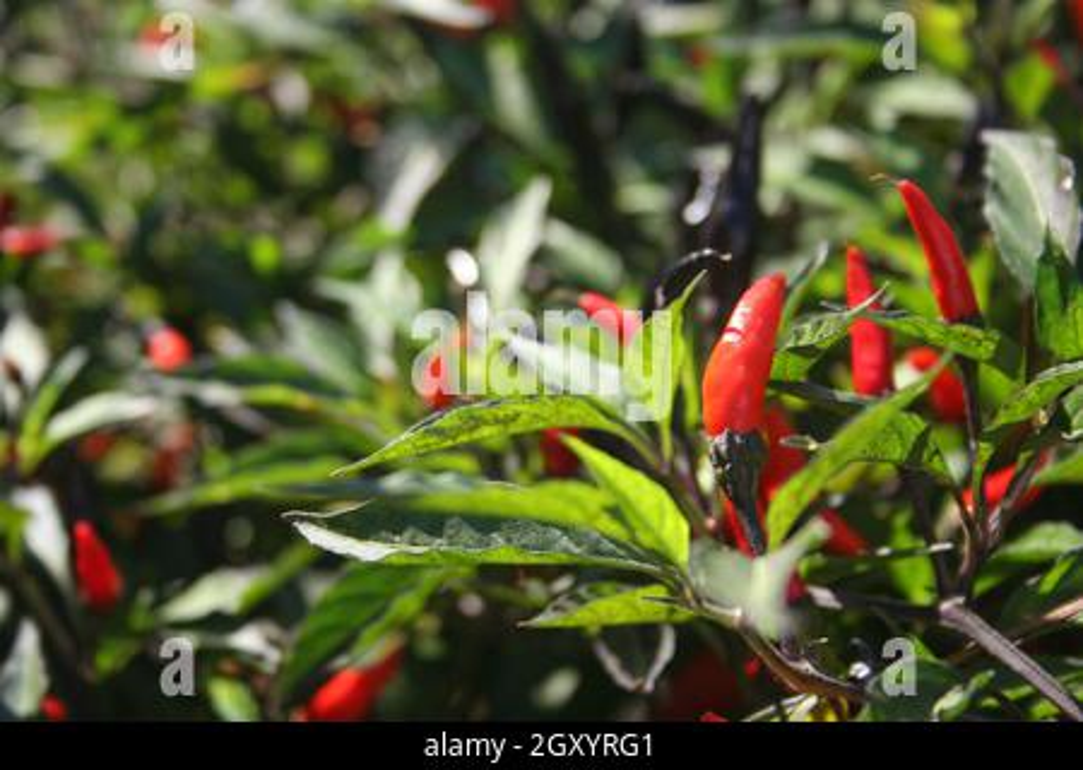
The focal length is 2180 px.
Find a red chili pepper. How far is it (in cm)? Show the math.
Pixel: (744, 359)
Edge pixels: (718, 434), (771, 275)
Size in the image = sqrt((771 - 718)^2 + (434 - 275)^2) = 168 px
Real size ≈ 2.9 cm
Distance = focal length * real size / size in the image = 2180 * 2.9 / 168 = 37.6 cm
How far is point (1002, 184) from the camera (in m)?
0.430
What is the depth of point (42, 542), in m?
0.499
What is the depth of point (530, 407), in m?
0.370
